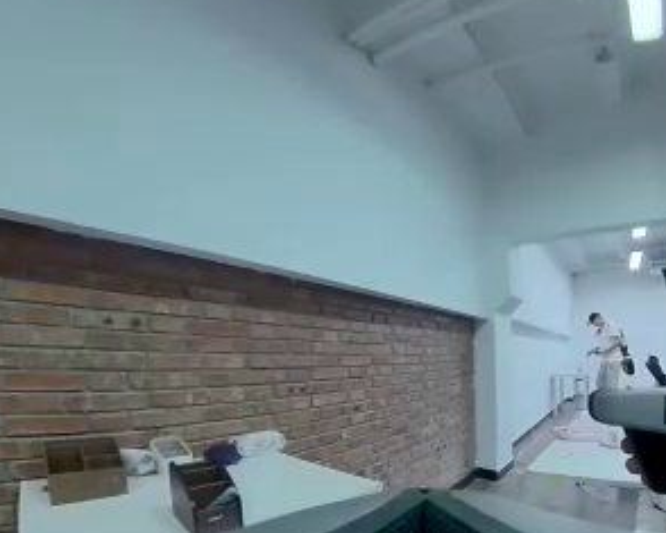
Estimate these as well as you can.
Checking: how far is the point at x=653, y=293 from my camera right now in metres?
approx. 3.86 metres
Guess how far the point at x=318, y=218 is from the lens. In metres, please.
approx. 1.45 metres
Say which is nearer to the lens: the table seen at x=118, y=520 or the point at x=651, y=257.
the table seen at x=118, y=520
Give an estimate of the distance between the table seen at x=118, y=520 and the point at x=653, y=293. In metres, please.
approx. 6.31 metres
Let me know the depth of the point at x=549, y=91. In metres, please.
approx. 2.37 metres
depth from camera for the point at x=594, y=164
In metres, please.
approx. 2.21 metres
